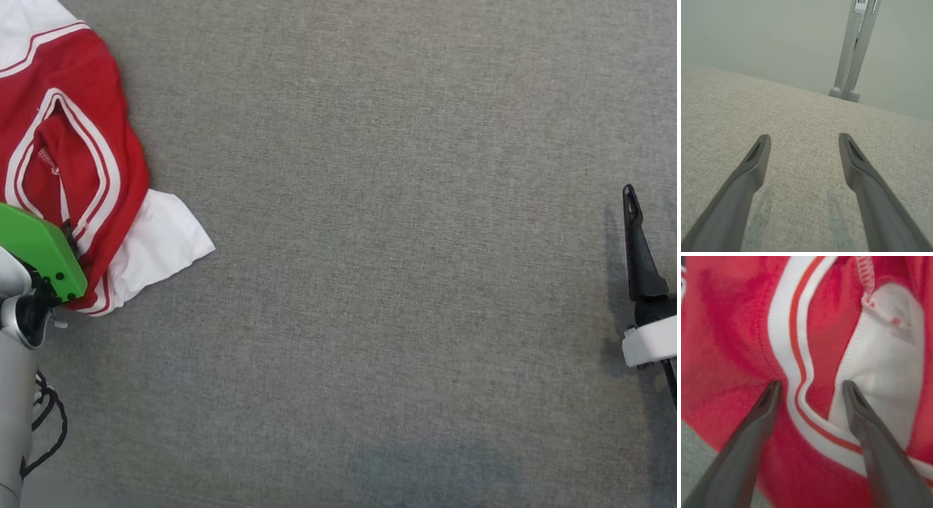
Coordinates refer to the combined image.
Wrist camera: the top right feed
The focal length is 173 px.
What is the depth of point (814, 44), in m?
0.52
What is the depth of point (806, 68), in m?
0.57
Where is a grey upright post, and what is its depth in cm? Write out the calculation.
Pixel: (850, 52)
Endpoints: (842, 45), (866, 51)
Span in the image = √((866 − 842)² + (51 − 45)²) = 25 px
Real span ≈ 7.0 cm
Distance = focal length × real span / span in the image = 173 × 7.0 / 25 = 48.4 cm
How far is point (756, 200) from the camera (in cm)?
12.1
